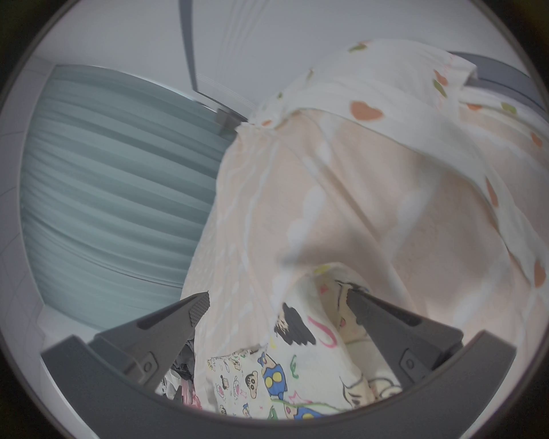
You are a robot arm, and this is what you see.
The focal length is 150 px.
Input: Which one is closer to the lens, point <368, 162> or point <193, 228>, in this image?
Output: point <368, 162>
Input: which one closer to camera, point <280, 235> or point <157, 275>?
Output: point <280, 235>
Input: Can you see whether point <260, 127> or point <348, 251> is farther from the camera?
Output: point <260, 127>
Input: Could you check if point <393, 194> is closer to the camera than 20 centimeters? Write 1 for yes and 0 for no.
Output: 1
